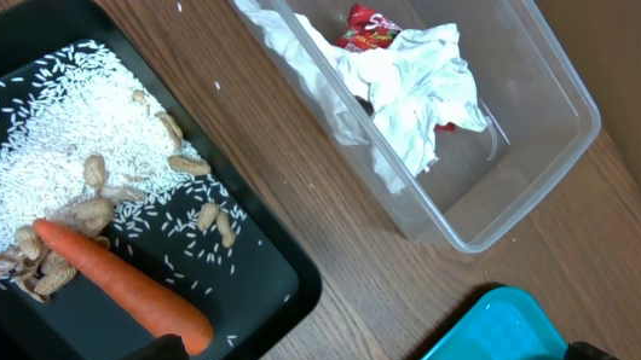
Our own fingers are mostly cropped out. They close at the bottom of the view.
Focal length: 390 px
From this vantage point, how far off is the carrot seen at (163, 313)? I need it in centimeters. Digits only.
26.4
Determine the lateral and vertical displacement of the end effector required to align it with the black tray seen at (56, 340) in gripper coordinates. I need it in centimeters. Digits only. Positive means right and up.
-21.7, -11.7
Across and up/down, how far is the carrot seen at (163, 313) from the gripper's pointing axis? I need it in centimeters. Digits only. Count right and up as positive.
-14.4, -10.1
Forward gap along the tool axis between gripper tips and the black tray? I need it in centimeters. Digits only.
12.9
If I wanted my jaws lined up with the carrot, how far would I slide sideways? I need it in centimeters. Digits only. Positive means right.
-14.4
